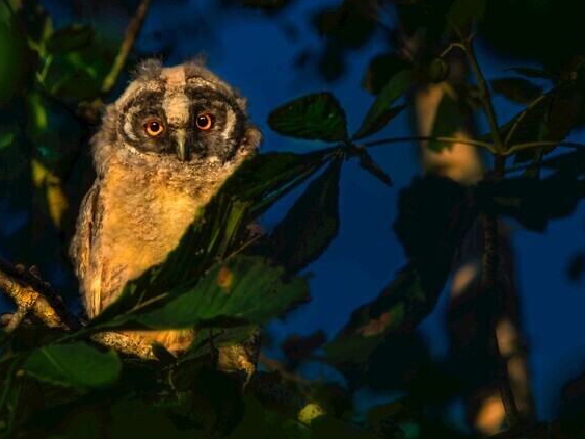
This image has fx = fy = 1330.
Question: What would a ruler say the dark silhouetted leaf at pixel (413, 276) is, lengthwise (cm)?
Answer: 12.4 cm

